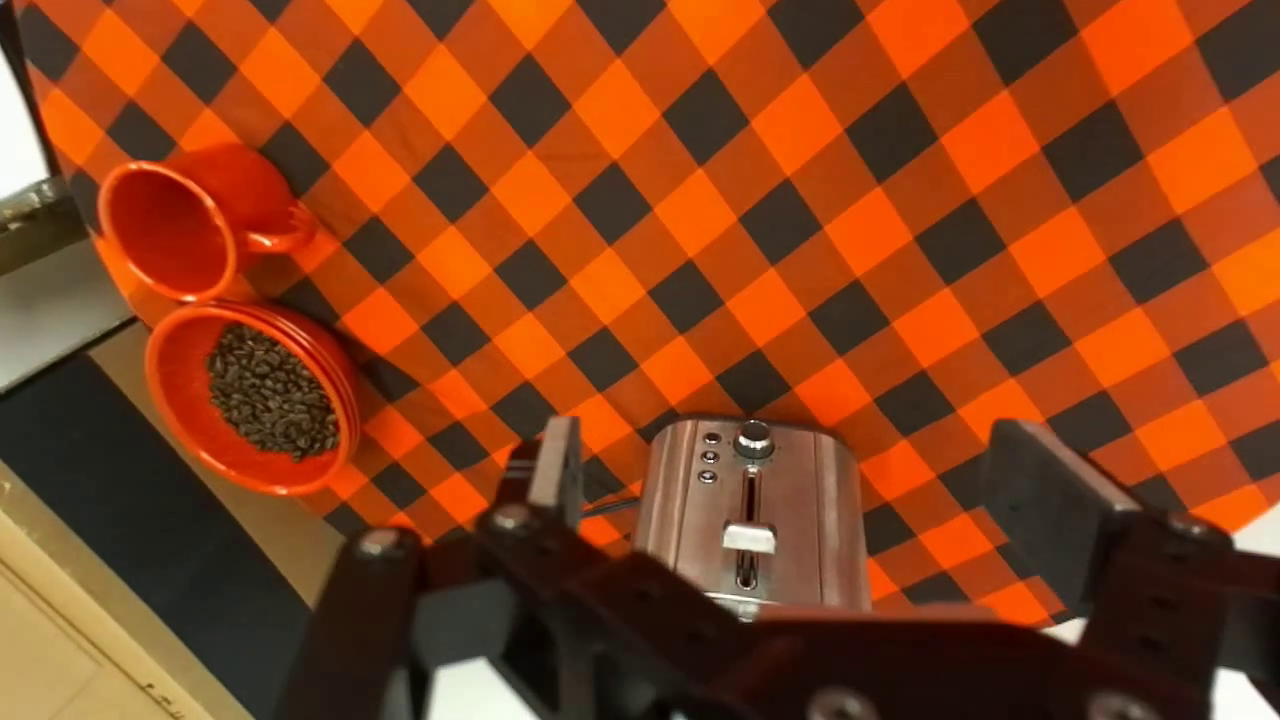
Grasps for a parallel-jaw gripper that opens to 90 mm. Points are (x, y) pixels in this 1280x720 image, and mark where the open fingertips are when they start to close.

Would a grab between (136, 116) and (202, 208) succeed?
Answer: Yes

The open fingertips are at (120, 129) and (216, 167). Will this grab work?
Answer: No

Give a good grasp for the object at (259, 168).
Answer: [[182, 136], [279, 260]]

